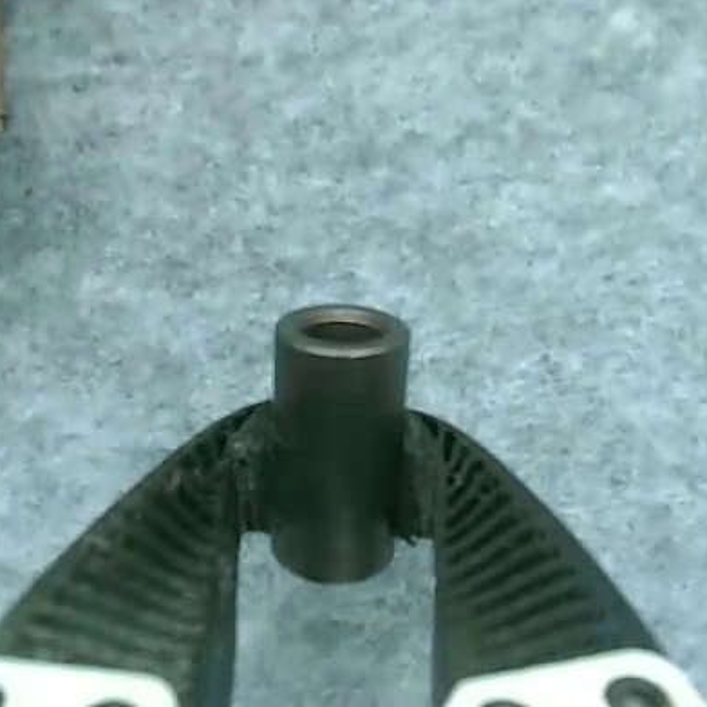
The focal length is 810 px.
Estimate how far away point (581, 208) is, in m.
0.14
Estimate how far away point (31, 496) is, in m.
0.15
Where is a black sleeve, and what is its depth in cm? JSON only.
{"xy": [340, 382], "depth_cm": 10.7}
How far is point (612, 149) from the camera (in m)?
0.14
